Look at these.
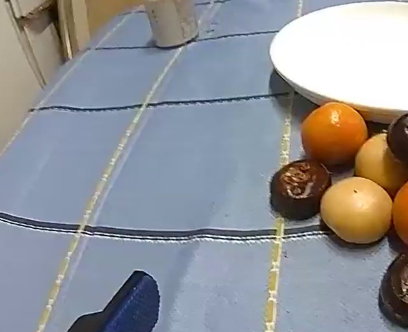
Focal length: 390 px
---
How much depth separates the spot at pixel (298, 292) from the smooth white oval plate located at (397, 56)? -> ~15.6 centimetres
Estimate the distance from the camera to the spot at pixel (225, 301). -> ~22.0 centimetres
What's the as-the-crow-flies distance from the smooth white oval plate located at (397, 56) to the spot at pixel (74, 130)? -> ~35.9 centimetres
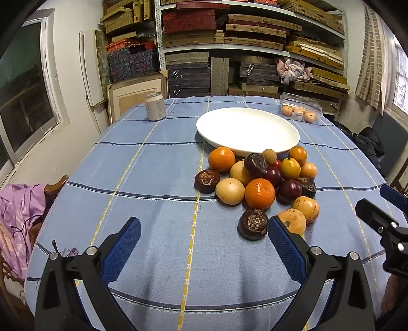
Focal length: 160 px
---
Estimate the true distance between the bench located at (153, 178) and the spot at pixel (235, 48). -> ~135.9 centimetres
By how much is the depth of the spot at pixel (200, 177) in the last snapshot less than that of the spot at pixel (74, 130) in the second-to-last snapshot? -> 15.8 centimetres
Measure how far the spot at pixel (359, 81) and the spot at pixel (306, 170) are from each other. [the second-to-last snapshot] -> ~14.5 centimetres
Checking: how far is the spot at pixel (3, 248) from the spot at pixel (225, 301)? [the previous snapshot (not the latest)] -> ~20.6 centimetres
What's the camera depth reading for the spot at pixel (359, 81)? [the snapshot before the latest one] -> ~34.2 centimetres
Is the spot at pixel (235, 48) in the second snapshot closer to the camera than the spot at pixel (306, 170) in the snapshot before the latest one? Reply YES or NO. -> NO
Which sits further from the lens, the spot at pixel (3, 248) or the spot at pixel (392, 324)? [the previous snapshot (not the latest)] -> The spot at pixel (3, 248)
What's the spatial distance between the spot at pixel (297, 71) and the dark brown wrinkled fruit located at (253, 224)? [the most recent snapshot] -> ~150.1 centimetres
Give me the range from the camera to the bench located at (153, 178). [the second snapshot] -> ~28.6 centimetres
